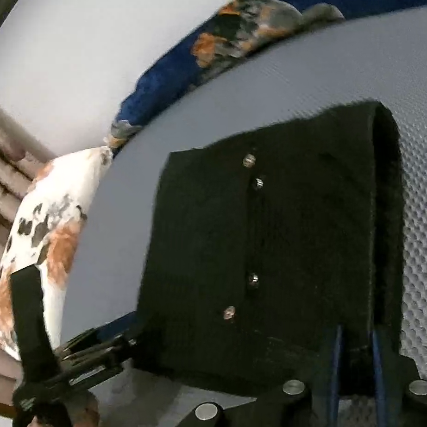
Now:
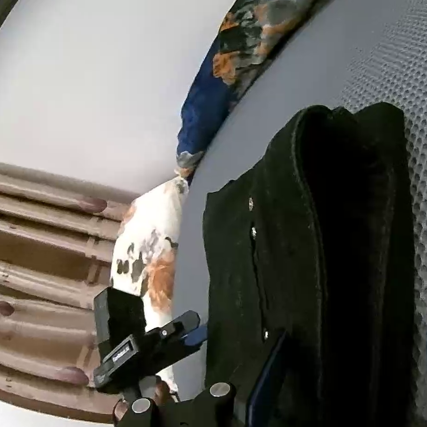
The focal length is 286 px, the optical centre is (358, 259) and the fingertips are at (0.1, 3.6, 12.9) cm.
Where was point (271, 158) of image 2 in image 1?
[332, 121]
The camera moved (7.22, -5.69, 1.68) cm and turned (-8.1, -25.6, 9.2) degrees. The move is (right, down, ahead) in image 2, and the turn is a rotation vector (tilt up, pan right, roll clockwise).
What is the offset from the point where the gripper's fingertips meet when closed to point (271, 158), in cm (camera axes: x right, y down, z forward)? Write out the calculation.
Same point in image 1: (332, 121)
Lens distortion: large, but it has little effect on this depth
Corrected for the turn = (332, 121) rotated by (8.1, 25.6, -9.2) degrees = (438, 55)
Disparity in x = 438 - 271 = 167 px
Pixels from centre = 438 - 358 = 80 px
Depth = (focal length × move right - pixels from centre × move ahead) / disparity = (286 × 7.22 - 80 × 1.68) / 167 = (2064.92 - 134.4) / 167 = 1930.52 / 167 = 11.6 cm
Right of the camera ≈ -3.9 cm
Down from the camera ≈ -4.4 cm
Offset = (right, down, depth) - fingertips = (-3.9, -4.4, 11.6) - (0.1, 3.6, 12.9) = (-4.0, -8.0, -1.3) cm
Would the fingertips close on that exact spot? no
